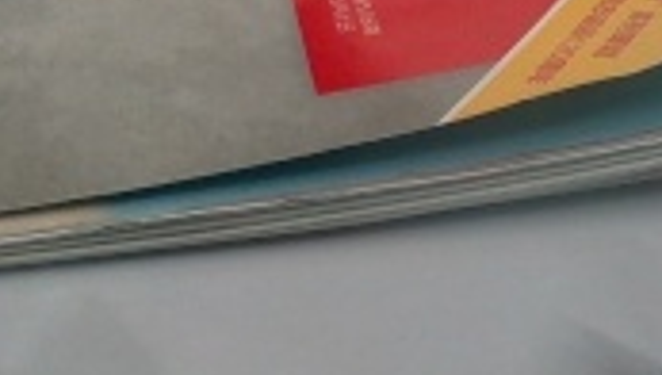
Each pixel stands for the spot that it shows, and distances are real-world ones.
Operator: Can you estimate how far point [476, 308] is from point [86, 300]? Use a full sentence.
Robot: The vector from point [86, 300] to point [476, 308] has a length of 53 mm.
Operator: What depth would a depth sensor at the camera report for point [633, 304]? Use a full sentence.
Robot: From the viewpoint of this photo, point [633, 304] is 117 mm away.
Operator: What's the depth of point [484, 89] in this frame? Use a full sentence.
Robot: Point [484, 89] sits 125 mm from the camera.
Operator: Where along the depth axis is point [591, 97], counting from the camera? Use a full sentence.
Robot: In this image, the depth of point [591, 97] is roughly 130 mm.
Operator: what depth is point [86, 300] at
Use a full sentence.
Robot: From the viewpoint of this photo, point [86, 300] is 111 mm away.
